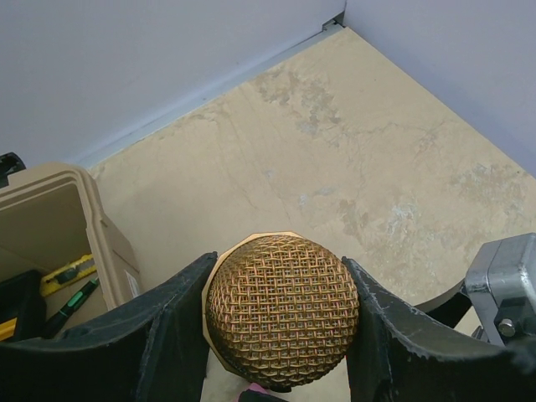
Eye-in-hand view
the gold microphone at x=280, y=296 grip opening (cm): 4.9
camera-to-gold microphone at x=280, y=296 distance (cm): 10.9
